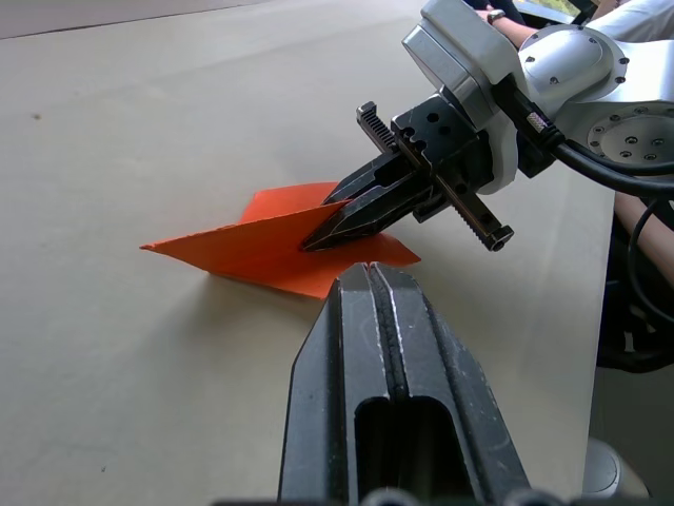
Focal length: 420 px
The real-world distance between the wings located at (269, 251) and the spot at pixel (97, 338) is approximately 8.4 centimetres.
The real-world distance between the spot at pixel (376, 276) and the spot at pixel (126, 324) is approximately 13.9 centimetres.
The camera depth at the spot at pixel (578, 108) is 21.6 centimetres.
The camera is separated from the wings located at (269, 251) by 21.0 centimetres.
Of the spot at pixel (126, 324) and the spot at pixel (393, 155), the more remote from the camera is the spot at pixel (393, 155).
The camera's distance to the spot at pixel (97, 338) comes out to 17.1 centimetres.
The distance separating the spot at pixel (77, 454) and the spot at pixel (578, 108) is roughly 27.3 centimetres.
